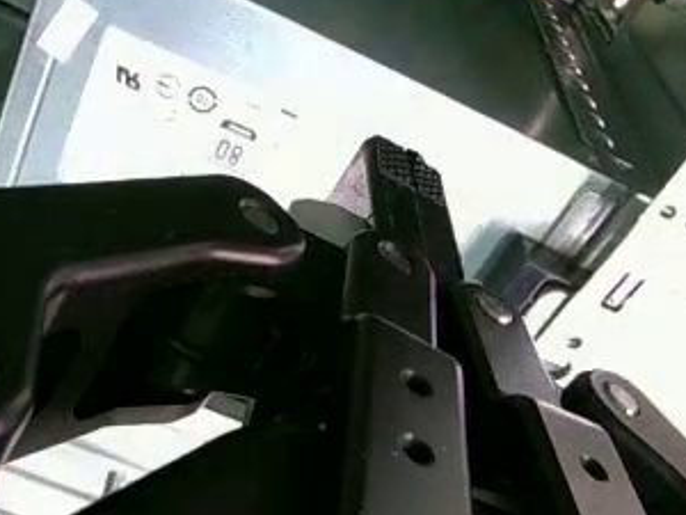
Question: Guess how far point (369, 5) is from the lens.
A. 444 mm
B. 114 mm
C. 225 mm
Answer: C

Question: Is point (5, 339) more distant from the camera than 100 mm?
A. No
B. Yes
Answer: A

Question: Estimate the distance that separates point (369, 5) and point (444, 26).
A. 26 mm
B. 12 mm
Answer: A

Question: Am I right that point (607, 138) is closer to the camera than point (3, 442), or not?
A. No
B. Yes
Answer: A

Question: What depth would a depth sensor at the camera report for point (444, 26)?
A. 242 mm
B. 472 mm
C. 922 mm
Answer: A

